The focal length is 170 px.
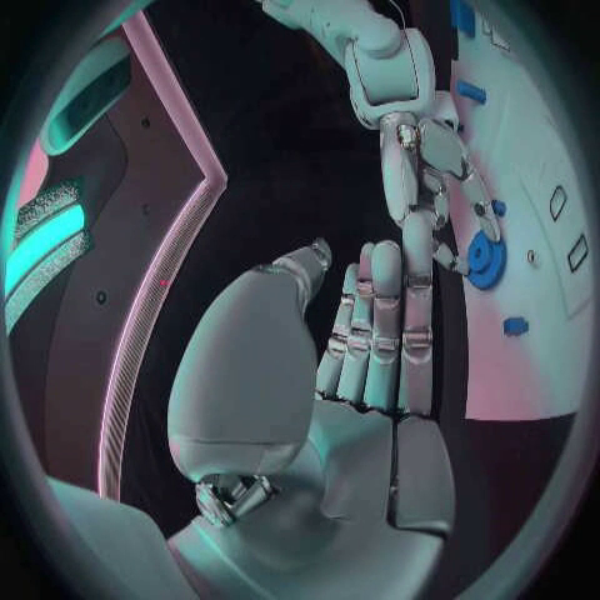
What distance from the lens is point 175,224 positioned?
108.1 cm

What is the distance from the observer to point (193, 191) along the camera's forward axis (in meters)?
1.26

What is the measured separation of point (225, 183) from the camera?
1594 millimetres

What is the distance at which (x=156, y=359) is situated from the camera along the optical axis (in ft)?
2.48

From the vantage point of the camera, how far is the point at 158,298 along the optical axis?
89.2 centimetres

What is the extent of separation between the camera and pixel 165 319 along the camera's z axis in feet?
2.88

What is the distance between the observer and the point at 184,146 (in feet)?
3.40

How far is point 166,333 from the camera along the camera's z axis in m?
0.83

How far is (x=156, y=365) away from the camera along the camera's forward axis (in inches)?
29.04
